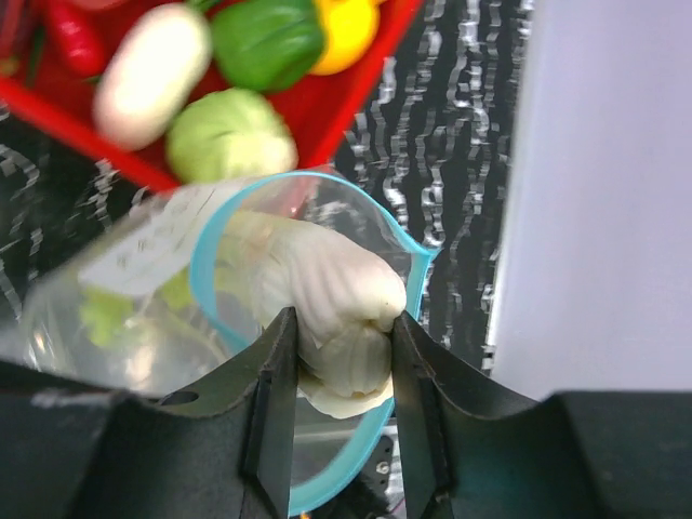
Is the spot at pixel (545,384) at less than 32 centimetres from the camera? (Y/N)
N
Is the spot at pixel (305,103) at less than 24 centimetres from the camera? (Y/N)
N
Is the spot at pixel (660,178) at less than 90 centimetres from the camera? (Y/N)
Y
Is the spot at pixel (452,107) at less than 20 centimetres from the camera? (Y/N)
N
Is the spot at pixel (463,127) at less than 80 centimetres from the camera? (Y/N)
Y
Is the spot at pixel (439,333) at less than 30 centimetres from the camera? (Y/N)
N
